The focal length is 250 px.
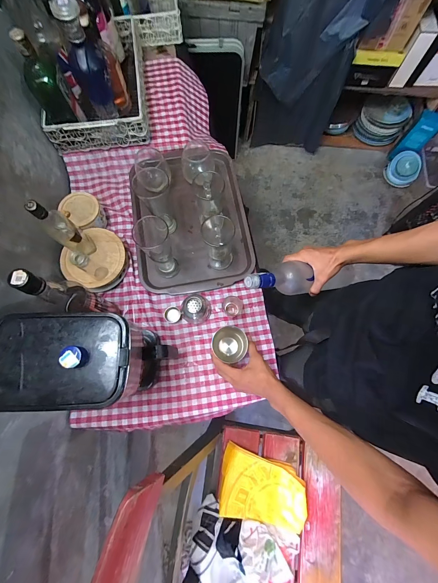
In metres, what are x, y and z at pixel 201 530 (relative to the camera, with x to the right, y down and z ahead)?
(-0.047, 0.660, 0.681)

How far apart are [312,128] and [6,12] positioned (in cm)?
141.4

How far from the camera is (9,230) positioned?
0.47 meters

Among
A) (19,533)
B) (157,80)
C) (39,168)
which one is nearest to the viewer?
(19,533)

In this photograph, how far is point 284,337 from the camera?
1.26 m

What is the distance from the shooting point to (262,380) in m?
0.48

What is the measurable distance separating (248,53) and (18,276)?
4.423 feet

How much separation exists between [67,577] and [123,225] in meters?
0.76

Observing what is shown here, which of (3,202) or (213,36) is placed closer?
(3,202)

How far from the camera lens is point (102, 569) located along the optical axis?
0.33m

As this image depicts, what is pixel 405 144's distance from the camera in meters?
1.36

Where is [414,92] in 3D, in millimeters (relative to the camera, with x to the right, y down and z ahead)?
(960, -977, 1214)

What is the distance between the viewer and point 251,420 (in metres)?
1.10

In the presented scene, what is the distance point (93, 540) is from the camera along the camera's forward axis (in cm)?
57.3

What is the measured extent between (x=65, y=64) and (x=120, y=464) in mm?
1098

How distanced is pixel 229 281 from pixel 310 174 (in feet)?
4.04

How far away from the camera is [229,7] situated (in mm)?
955

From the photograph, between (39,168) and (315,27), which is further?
(315,27)

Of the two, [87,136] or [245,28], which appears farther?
[245,28]

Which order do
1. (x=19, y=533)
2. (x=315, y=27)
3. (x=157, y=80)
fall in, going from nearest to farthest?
(x=19, y=533) → (x=157, y=80) → (x=315, y=27)

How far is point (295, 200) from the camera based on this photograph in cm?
145.5

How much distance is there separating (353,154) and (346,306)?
59.40 inches

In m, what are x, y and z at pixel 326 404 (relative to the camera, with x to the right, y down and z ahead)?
(0.181, 0.190, 0.415)
